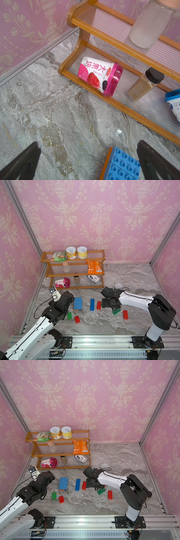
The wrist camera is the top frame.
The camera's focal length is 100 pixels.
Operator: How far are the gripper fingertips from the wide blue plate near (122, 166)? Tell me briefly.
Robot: 168 mm.
